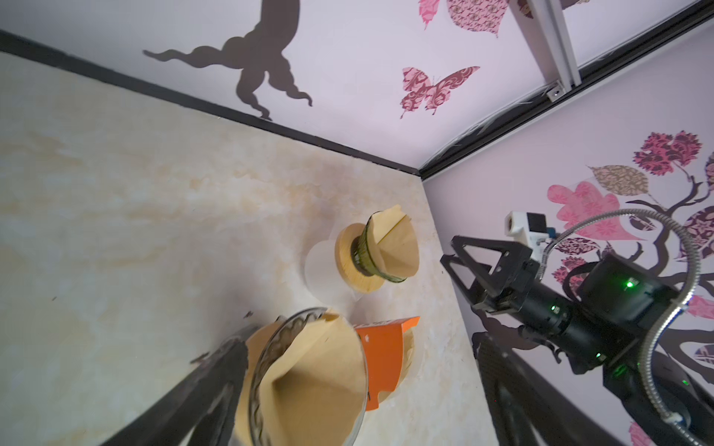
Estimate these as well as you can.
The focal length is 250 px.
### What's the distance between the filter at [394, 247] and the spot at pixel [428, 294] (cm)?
About 31.3 cm.

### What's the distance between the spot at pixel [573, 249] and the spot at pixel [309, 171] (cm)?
About 63.6 cm.

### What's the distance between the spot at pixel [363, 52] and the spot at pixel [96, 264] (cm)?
About 45.4 cm.

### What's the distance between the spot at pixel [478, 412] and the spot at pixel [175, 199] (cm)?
About 75.2 cm.

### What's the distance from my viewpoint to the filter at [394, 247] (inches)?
About 14.6 in.

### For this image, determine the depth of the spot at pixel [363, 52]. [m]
About 0.436 m.

